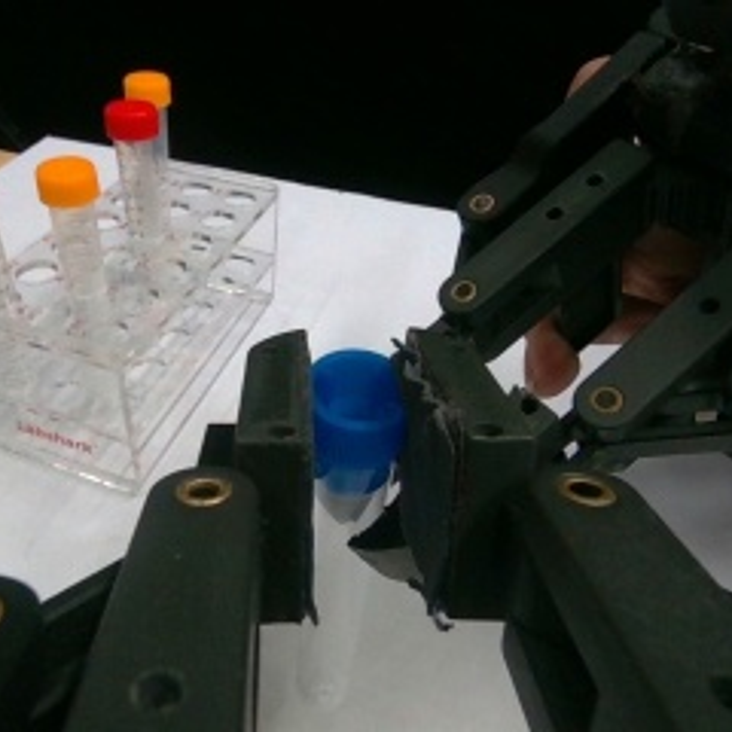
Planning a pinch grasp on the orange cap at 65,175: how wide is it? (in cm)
1.9cm.
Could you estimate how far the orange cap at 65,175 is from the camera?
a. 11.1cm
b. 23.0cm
b. 23.0cm
